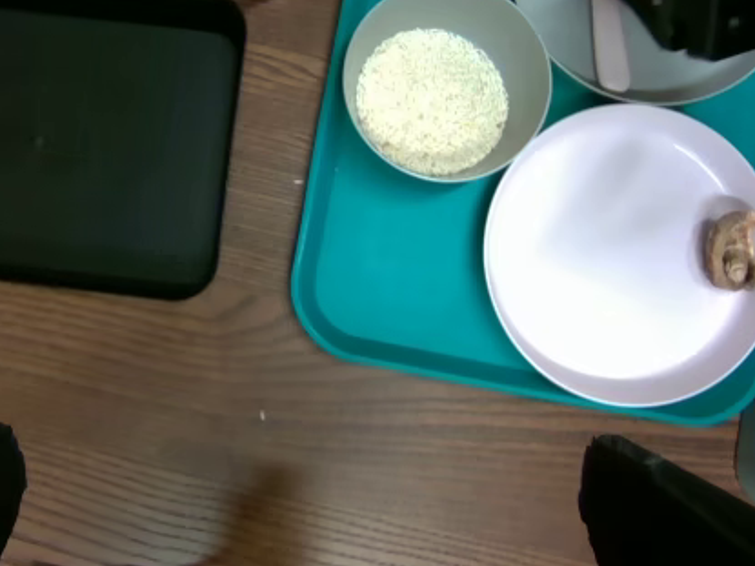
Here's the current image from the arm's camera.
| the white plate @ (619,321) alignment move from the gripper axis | Right 20.2 cm, down 13.6 cm |
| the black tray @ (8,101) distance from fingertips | 37.3 cm |
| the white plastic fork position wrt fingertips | Right 20.2 cm, up 1.4 cm, forward 33.0 cm |
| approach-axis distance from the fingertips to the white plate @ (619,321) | 24.7 cm |
